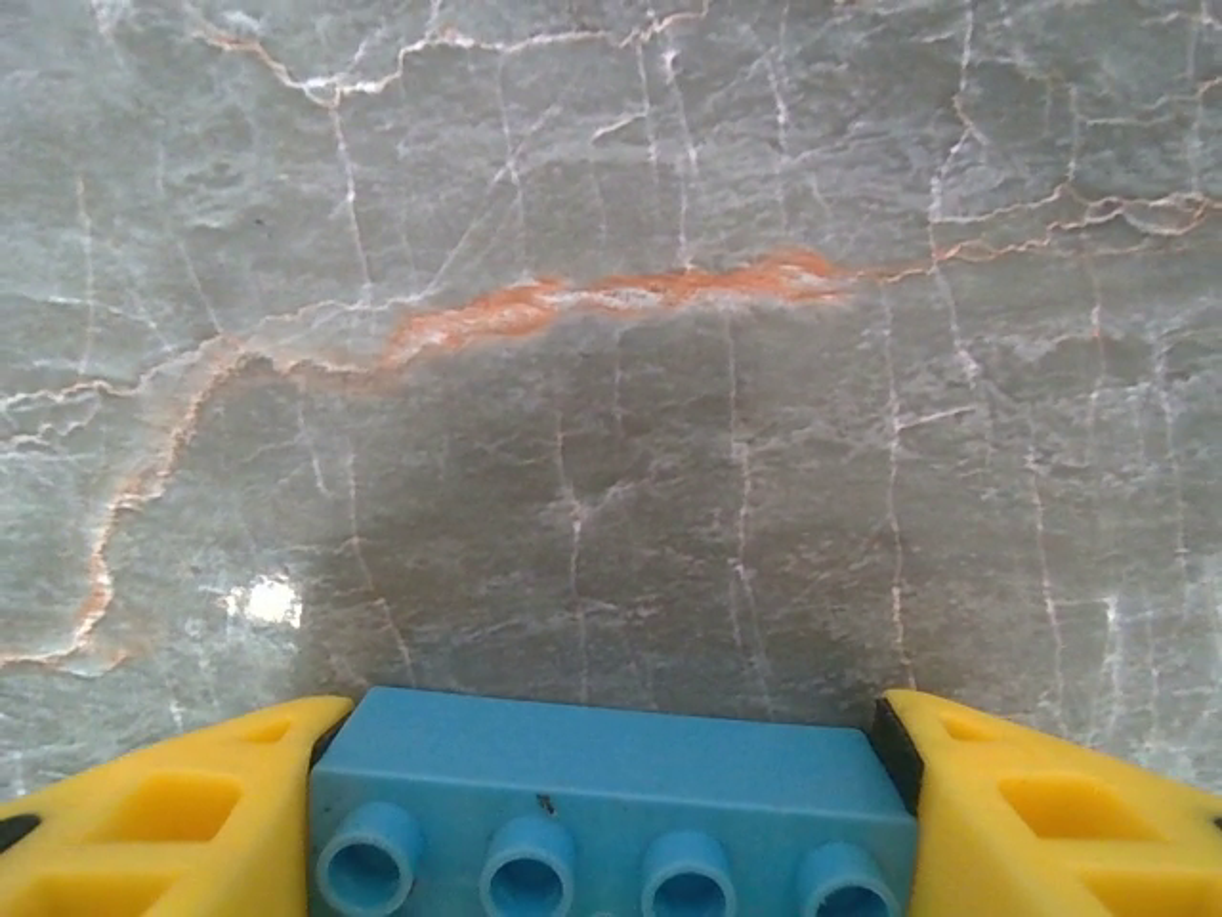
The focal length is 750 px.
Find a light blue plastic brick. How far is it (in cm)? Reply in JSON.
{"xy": [455, 807], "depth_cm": 7.6}
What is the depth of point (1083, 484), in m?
0.090
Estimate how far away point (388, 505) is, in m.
0.092
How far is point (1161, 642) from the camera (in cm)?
9.3
